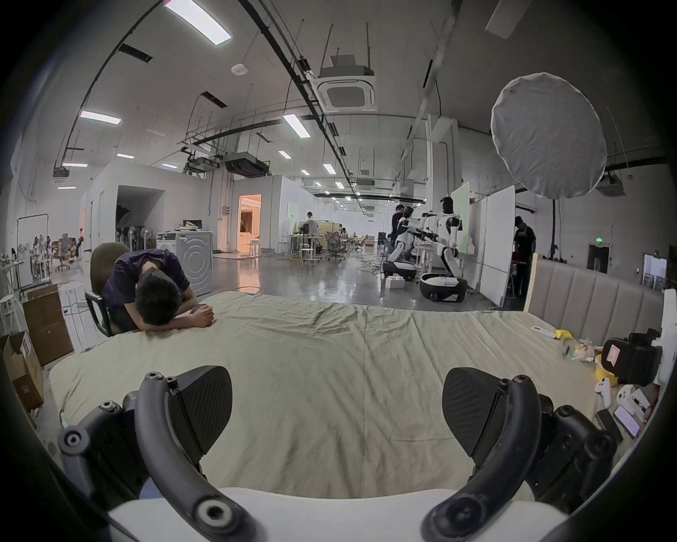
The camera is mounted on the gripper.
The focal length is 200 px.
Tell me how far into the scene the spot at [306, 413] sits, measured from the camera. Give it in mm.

350

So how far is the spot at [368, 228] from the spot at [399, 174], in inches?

98.4

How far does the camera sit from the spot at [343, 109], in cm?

293.4

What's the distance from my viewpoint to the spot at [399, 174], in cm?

684.6

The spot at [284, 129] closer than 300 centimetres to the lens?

no

